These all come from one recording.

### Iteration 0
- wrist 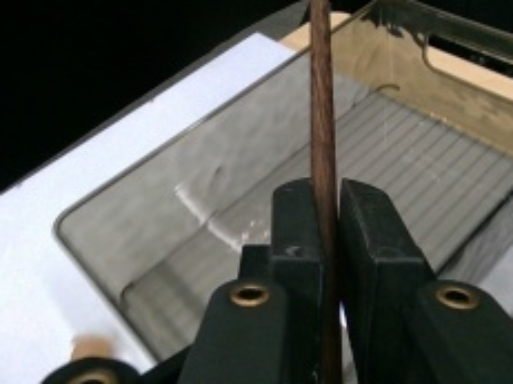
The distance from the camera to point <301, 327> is 2.9 inches.
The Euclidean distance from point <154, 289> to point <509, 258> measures 8.1 inches.

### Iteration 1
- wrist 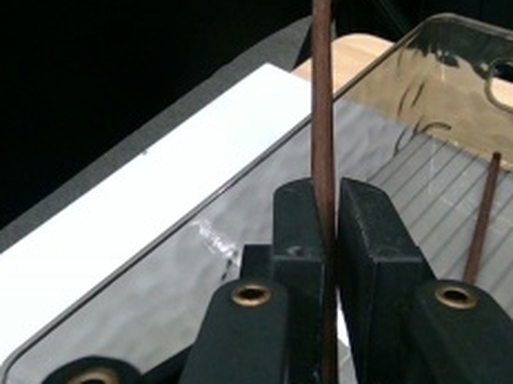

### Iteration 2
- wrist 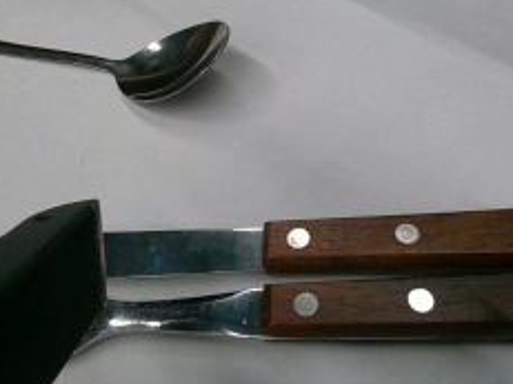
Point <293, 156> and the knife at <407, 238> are 1.8 inches apart.
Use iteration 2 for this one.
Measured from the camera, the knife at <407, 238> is 4.7 inches away.
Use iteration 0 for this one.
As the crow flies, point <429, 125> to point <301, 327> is 11.7 inches.
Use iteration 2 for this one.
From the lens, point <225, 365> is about 4.6 inches away.
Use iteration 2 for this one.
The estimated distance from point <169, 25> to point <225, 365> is 5.4 inches.
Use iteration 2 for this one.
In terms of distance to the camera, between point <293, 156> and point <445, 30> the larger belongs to point <445, 30>.
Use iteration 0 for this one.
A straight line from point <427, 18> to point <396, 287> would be 11.2 inches long.
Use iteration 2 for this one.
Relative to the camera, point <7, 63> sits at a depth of 7.7 inches.
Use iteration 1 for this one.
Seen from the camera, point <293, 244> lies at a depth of 3.0 inches.
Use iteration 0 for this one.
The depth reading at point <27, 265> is 12.8 inches.
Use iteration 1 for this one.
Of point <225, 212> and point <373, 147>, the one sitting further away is point <373, 147>.
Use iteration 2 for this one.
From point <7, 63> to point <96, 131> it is 2.4 inches.
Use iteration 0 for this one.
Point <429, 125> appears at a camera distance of 13.3 inches.
